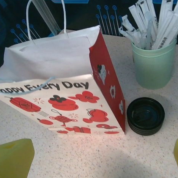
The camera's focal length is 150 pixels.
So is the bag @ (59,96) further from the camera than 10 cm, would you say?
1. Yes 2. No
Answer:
1
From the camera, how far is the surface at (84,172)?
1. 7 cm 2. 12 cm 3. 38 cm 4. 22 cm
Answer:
3
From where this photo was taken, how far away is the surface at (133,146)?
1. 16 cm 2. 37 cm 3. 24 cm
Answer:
2
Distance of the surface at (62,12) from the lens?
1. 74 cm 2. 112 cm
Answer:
1
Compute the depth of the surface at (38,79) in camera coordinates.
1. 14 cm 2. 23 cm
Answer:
2
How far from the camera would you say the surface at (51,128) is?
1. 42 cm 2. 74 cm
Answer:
1
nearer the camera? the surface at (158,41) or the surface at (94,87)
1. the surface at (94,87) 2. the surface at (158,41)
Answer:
1
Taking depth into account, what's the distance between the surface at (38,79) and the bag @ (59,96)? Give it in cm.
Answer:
5 cm
